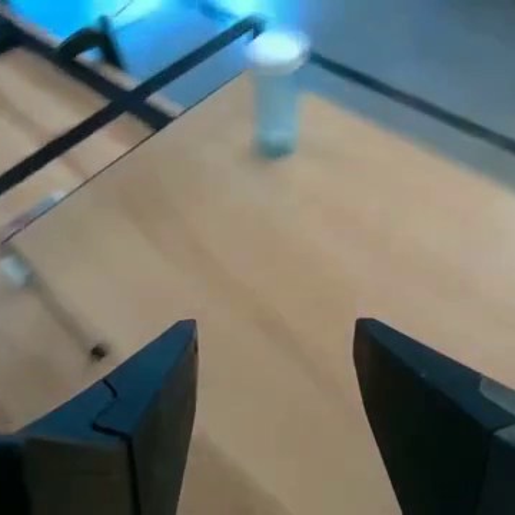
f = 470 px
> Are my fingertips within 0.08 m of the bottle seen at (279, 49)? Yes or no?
No.
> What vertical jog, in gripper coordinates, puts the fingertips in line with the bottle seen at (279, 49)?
0.071 m up.
